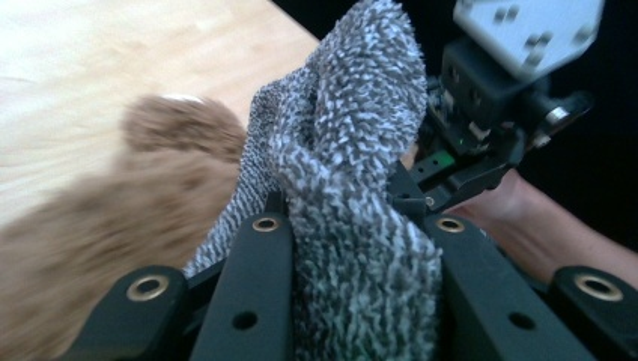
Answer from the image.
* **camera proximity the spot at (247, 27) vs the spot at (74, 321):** The spot at (74, 321)
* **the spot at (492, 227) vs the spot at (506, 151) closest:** The spot at (506, 151)
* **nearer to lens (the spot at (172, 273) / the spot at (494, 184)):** The spot at (172, 273)
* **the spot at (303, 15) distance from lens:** 506 millimeters
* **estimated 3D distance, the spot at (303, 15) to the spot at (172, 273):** 520 millimeters
